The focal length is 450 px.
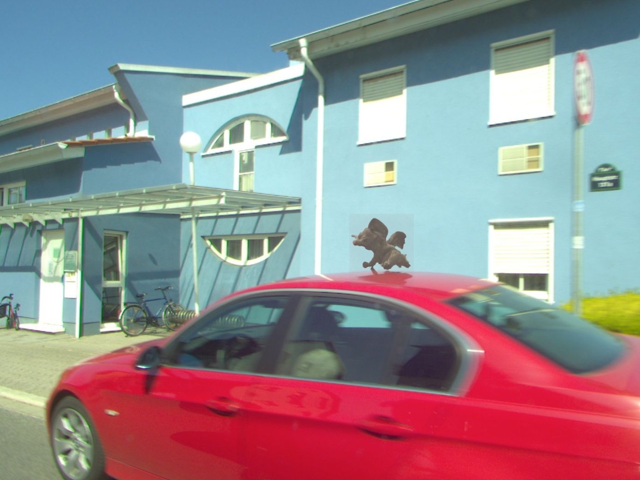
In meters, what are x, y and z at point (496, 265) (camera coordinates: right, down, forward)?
(2.85, 0.39, 7.04)

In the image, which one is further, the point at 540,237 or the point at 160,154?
the point at 160,154

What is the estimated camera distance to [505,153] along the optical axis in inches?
277

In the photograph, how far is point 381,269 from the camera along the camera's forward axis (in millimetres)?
8289

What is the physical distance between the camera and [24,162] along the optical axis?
10.9 metres

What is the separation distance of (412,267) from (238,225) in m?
4.91

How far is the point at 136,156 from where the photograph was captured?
1129cm

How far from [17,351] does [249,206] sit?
193 inches

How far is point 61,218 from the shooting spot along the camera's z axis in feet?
34.7

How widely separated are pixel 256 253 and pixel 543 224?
22.1 ft

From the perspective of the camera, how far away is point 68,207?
9995 mm

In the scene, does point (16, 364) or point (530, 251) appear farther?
point (16, 364)

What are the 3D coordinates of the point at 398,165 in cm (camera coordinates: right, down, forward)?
(143, -129, 813)

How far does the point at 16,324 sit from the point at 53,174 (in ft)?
11.4

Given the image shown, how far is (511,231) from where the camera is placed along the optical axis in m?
6.96

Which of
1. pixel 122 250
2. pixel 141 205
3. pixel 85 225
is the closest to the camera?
pixel 141 205

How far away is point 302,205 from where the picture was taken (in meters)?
9.95

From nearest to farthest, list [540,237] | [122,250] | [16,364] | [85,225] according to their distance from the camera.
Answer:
[540,237], [16,364], [85,225], [122,250]

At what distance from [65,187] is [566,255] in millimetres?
10341

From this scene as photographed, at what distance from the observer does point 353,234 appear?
8.60 metres

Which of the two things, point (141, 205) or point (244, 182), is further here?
point (244, 182)

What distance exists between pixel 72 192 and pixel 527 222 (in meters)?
9.42

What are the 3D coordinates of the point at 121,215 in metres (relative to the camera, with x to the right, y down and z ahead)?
(-4.52, -0.52, 10.94)
